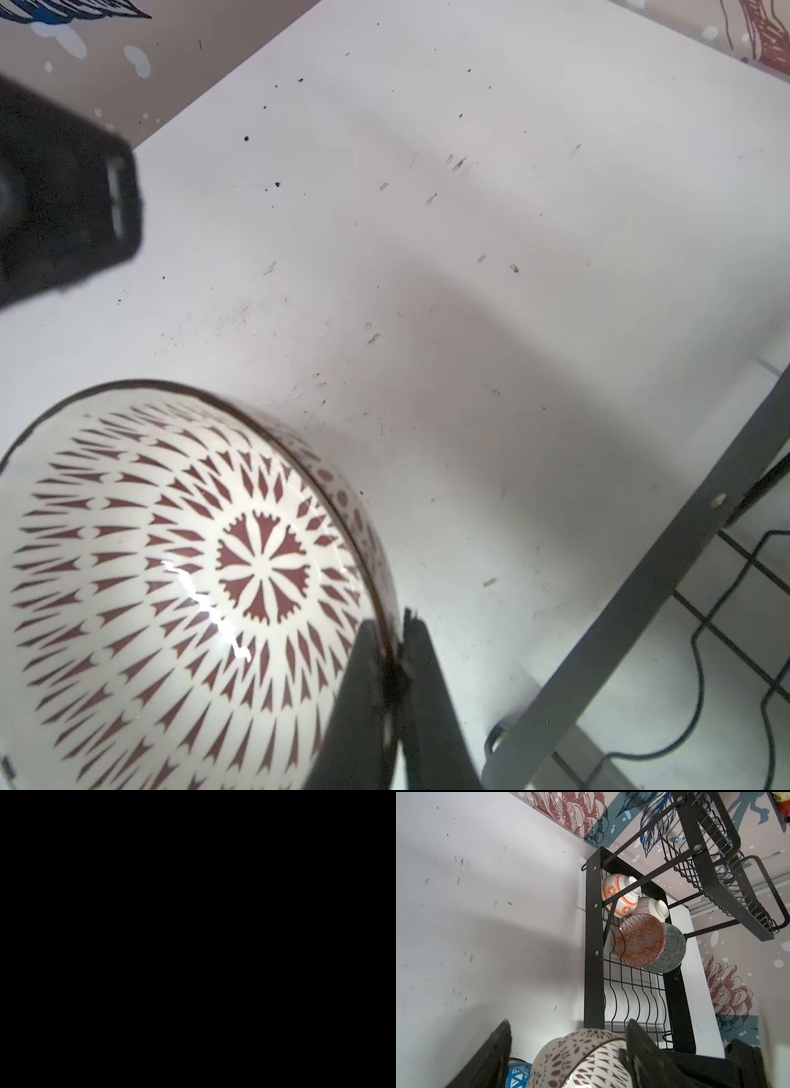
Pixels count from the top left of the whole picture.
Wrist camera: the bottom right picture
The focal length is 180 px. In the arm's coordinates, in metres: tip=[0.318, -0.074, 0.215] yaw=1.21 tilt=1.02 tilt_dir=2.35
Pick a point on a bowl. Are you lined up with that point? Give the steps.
Bowl: at (581, 1056)
Spot straight below the gripper: (483, 1019)
Error right in the picture ≈ 0.026 m
Error up in the picture ≈ -0.017 m
Picture right, in the arm's axes = (cos(yaw), sin(yaw)) = (cos(1.21), sin(1.21)) = (0.353, 0.936)
Picture up, in the arm's axes = (-sin(yaw), cos(yaw)) = (-0.936, 0.353)
Move = error right × picture right + error up × picture up = 0.026 × (0.353, 0.936) + (-0.017) × (-0.936, 0.353) = (0.025, 0.018) m
New position = tip + move = (0.318, -0.074) + (0.025, 0.018) = (0.343, -0.056) m
Length of the move = √(0.025² + 0.018²) = 0.031 m
Lined up (within 0.02 m)? 0.031 ≥ 0.02, so no
